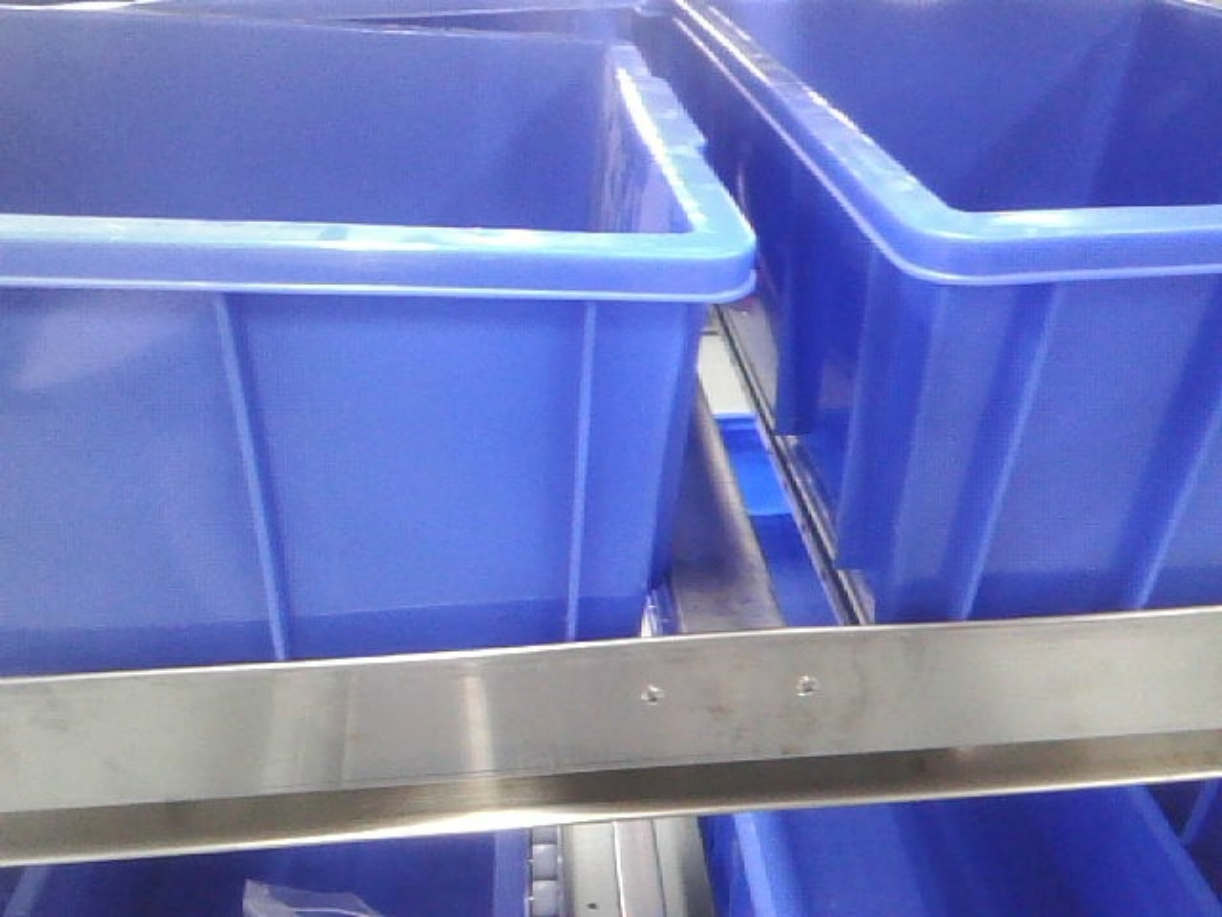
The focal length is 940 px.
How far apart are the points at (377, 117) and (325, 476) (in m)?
0.329
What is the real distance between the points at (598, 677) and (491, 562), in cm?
5.8
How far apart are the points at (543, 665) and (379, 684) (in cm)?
5.8
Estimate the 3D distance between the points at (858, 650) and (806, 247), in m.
0.174
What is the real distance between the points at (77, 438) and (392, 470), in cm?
9.2
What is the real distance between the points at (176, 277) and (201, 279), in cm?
0.6
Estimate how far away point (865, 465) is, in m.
0.347
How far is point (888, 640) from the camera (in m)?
0.340
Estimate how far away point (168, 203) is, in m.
0.565
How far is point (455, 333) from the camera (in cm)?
27.7
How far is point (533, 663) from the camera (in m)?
0.331
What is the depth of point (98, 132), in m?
0.544
